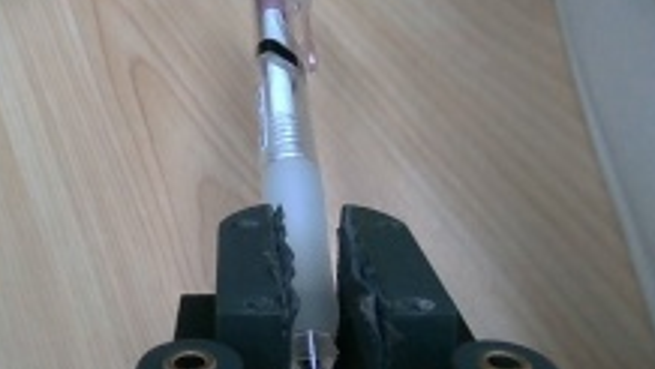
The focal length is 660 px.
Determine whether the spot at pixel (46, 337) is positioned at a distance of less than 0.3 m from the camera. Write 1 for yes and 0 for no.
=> 1
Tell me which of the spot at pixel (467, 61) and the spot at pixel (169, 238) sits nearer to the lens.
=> spot at pixel (169, 238)
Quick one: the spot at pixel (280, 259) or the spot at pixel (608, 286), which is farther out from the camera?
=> spot at pixel (608, 286)
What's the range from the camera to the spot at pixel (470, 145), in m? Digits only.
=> 0.19
